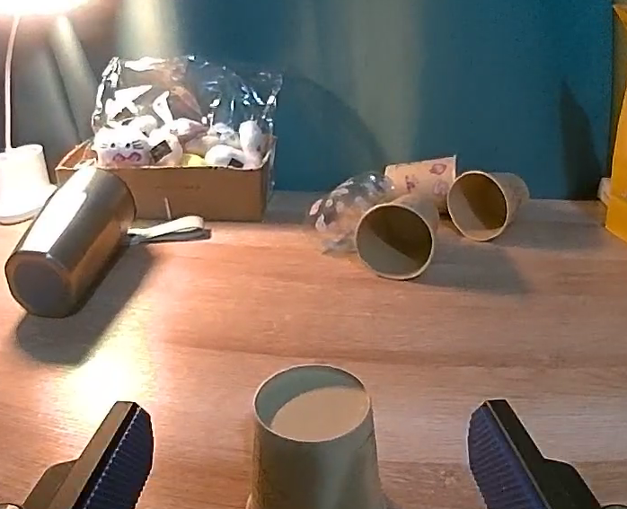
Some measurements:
| direct distance the surface at column 562, row 114–the steel tumbler located at column 67, row 243 | 22.8 inches |
| depth reading for the steel tumbler located at column 67, row 243 | 17.0 inches |
| the worktop located at column 498, row 320 distance to camera | 16.9 inches |
| the surface at column 67, row 287 range from camera | 16.6 inches |
